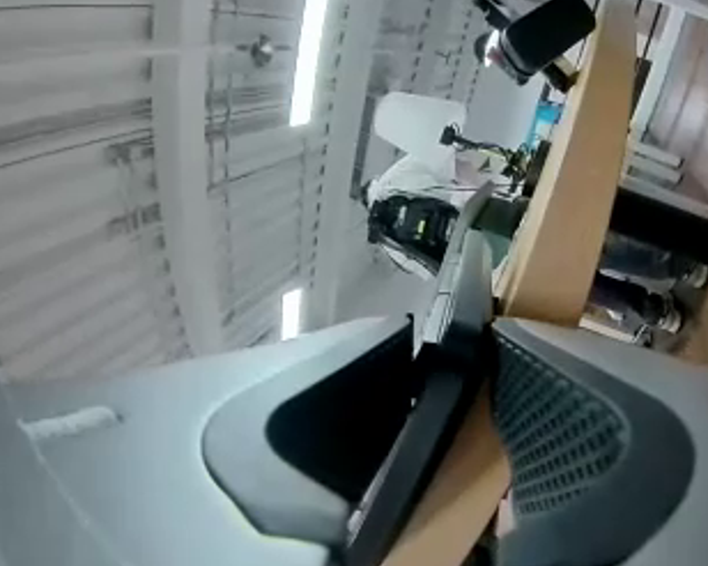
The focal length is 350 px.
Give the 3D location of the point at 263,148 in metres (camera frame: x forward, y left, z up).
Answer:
(2.941, 0.831, 1.107)

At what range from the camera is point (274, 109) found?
9.081ft

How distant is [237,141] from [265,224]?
1.009 m

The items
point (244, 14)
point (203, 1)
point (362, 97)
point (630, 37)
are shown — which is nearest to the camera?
point (630, 37)

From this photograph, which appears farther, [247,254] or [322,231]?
[322,231]

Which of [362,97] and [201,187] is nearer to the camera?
[201,187]

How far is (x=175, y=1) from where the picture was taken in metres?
1.459

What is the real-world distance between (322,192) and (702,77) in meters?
3.755

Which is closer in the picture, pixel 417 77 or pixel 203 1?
pixel 203 1

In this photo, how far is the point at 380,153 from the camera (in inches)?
171.29

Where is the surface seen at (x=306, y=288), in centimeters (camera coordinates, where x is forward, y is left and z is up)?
(494.8, 62.7, -8.2)

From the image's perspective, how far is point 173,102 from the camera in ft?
6.058

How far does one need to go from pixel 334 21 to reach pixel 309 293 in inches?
134.15

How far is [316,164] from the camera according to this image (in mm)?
3681

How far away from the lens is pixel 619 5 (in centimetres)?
13.6

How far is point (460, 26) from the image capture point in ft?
11.674

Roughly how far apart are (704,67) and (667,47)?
855mm

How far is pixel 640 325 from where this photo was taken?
127.1 cm

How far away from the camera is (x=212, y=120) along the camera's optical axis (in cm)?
237.5

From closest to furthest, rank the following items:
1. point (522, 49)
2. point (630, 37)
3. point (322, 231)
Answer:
1. point (630, 37)
2. point (522, 49)
3. point (322, 231)

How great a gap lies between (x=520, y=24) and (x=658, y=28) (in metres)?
3.139

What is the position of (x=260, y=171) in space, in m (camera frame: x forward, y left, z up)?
(3.076, 0.860, 0.940)

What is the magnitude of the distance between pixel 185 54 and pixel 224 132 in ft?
3.179
